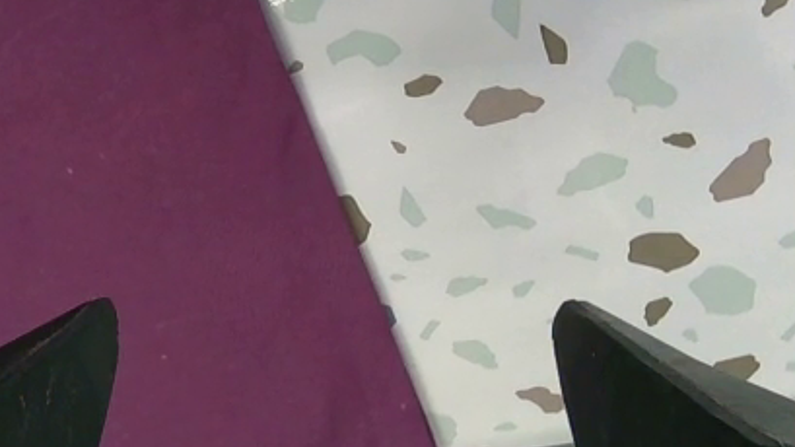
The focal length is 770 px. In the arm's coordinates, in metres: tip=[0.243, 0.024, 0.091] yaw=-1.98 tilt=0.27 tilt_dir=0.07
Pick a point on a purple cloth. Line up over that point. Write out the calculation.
Purple cloth: at (0, 98)
Spot straight below the gripper: (376, 107)
Error right in the picture ≈ -0.113 m
Error up in the picture ≈ -0.002 m
Picture right, in the arm's axes = (cos(yaw), sin(yaw)) = (cos(-1.98), sin(-1.98)) = (-0.398, -0.917)
Picture up, in the arm's axes = (-sin(yaw), cos(yaw)) = (0.917, -0.398)
Move = error right · picture right + error up · picture up = -0.113 · (-0.398, -0.917) + (-0.002) · (0.917, -0.398) = (0.043, 0.104) m
Goal = tip + move = (0.243, 0.024) + (0.043, 0.104) = (0.286, 0.128) m
Length of the move = √(0.043² + 0.104²) = 0.113 m
Lined up before the move (within 0.02 m)? 0.113 ≥ 0.02, so no
